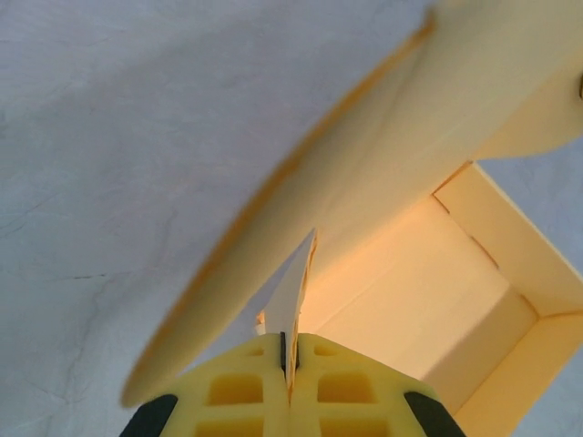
What's the z-distance of the point at (35,351) from the camera? Reply in plain English.
From the look of it, the point at (35,351) is 19.6 cm from the camera.

I need to know which of the point at (46,80) and the point at (49,372) is farther from the camera. Reply in plain English.
Of the point at (46,80) and the point at (49,372), the more distant from the viewpoint is the point at (46,80).

Can you tell how far the point at (363,56) is from the camera? Reply in plain English.
The point at (363,56) appears at a camera distance of 34.7 cm.

From the point at (98,199), how far is the point at (35,351)? Reply in plain English.
The point at (35,351) lies at a distance from the point at (98,199) of about 9.7 cm.

So is the point at (98,199) further from the camera than 30 cm, would you say?
Nope

Is the point at (137,391) or the point at (311,282) the nearer one? Reply in plain English.
In the comparison between the point at (137,391) and the point at (311,282), the closer to the camera is the point at (137,391).

